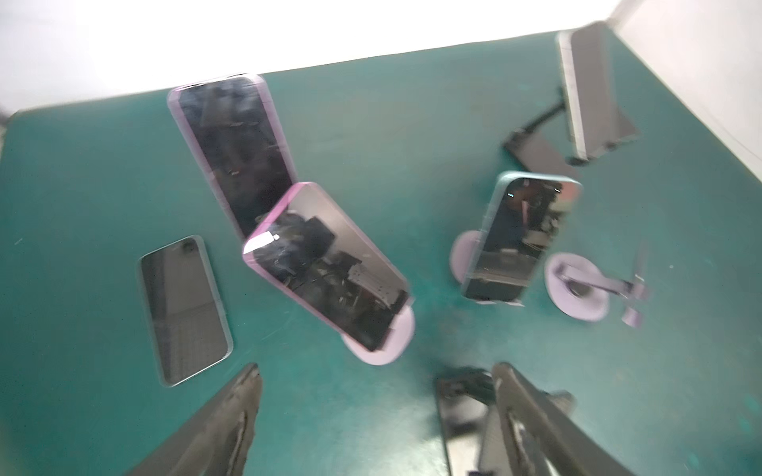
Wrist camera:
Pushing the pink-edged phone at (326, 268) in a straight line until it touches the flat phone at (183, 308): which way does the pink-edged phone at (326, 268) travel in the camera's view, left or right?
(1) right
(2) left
(2)
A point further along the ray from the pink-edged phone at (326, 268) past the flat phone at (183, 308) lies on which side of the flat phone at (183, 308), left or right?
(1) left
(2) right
(1)
